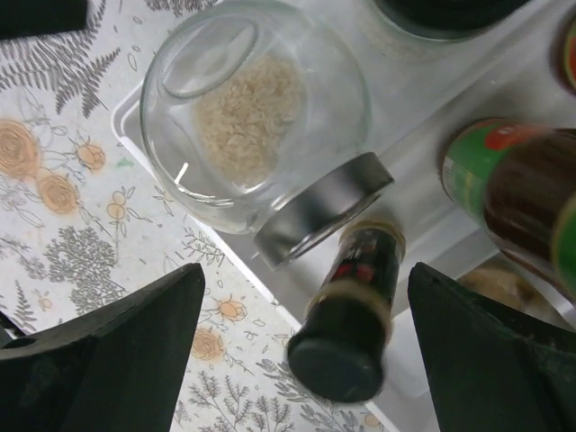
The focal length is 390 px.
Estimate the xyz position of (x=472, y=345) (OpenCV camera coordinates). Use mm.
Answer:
(43, 30, 88)

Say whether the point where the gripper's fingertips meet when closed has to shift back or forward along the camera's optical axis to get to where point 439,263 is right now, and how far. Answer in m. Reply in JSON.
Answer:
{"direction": "forward", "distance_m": 0.092}

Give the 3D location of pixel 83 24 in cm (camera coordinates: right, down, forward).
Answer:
(-6.3, -5.9, 12.3)

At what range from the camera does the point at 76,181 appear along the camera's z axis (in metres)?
0.269

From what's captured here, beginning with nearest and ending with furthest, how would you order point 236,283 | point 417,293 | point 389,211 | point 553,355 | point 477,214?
point 553,355
point 417,293
point 477,214
point 389,211
point 236,283

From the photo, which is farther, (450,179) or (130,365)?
(450,179)

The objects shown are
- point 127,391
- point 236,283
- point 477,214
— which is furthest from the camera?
point 236,283

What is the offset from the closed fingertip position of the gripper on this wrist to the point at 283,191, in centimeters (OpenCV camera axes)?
(-0.8, -2.9, 0.1)

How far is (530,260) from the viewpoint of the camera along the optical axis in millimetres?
119

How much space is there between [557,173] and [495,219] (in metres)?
0.032

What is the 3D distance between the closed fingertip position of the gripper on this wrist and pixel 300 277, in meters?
0.113

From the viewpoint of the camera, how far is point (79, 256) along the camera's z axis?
0.286 meters

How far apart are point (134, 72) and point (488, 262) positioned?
0.800 ft

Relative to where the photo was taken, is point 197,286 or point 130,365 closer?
point 130,365

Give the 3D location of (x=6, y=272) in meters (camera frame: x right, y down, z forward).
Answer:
(-0.212, 0.043, 0.301)

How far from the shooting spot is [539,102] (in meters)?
0.208

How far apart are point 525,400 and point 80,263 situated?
293 millimetres

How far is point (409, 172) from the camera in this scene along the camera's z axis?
0.229 m

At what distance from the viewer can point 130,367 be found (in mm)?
90

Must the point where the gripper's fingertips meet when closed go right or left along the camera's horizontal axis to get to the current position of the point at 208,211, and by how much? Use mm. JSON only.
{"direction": "left", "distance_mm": 39}

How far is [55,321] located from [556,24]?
38.6 cm

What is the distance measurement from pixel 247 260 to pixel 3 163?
0.620 feet

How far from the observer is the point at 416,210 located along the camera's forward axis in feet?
0.771

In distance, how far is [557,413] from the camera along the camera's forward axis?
5.8 centimetres

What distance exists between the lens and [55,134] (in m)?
0.261

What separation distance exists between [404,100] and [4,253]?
301 millimetres

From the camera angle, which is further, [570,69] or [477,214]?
[570,69]
